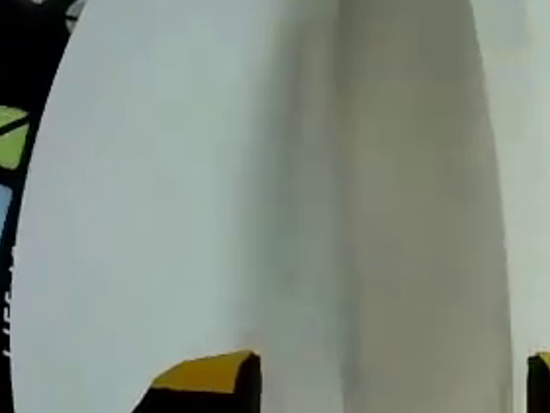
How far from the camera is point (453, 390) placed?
126 mm

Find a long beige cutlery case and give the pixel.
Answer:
(417,196)

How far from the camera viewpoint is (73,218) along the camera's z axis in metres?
0.20

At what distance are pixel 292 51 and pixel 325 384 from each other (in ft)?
0.48

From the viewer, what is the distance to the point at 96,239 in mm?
194

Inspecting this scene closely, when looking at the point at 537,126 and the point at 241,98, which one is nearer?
the point at 537,126

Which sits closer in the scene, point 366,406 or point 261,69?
point 366,406

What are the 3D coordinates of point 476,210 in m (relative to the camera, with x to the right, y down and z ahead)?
(0.075, 0.002, 0.141)

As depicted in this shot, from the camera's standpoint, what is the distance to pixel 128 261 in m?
0.19

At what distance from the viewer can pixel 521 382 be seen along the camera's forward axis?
5.02 inches

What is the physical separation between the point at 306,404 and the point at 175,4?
0.701ft

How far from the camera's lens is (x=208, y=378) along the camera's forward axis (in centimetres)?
9.4

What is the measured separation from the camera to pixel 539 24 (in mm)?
154

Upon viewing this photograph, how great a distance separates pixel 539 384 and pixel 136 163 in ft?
0.61

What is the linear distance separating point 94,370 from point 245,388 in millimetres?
128

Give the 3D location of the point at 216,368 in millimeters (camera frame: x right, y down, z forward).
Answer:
(-17, 40, 98)

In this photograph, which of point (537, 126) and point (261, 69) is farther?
point (261, 69)

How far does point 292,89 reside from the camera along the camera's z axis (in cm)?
18.0
